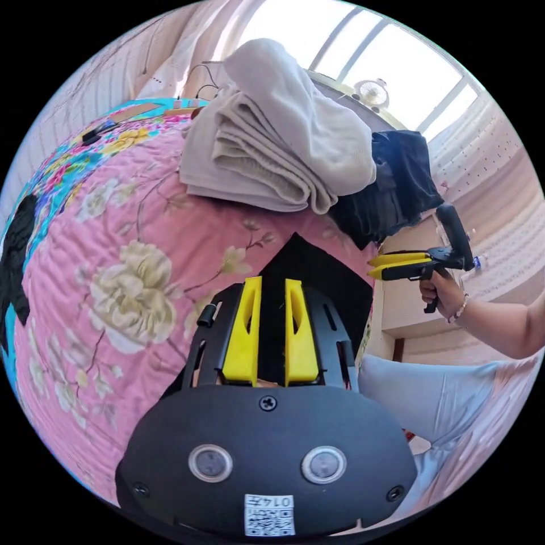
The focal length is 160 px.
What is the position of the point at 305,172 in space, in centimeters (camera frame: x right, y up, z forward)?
(4.8, 16.4, 21.6)

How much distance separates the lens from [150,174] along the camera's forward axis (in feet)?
0.911

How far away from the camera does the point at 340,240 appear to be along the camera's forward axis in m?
0.393

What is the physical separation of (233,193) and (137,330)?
29.3cm

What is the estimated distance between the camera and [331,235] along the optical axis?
386 mm

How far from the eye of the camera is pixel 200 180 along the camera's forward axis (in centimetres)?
25.5

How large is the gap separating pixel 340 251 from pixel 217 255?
0.288 m

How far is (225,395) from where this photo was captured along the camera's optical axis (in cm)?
4.8

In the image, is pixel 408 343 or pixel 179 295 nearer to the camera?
pixel 179 295

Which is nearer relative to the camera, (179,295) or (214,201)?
(179,295)

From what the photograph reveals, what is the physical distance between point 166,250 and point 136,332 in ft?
0.494

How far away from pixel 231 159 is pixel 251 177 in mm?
48

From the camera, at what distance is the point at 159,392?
0.170 m

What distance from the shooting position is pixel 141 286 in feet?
0.703

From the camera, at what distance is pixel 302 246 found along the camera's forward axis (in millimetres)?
330

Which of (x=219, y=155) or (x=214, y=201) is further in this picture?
(x=214, y=201)

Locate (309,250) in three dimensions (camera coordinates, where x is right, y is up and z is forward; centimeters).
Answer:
(7.4, 5.9, 33.3)

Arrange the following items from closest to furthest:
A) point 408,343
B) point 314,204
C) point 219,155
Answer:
1. point 219,155
2. point 314,204
3. point 408,343

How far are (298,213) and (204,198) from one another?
8.71 inches

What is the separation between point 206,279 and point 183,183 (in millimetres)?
250

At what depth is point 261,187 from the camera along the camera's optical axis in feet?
0.817

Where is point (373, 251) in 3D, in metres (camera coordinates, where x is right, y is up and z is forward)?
(0.322, 0.085, 0.461)

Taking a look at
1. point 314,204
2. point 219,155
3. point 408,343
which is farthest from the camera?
point 408,343
